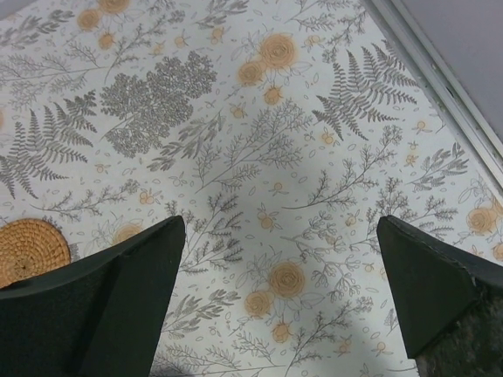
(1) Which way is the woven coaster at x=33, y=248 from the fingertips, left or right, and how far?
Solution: 28.2 cm left
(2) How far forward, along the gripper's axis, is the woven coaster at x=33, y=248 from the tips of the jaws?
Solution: approximately 10.6 cm
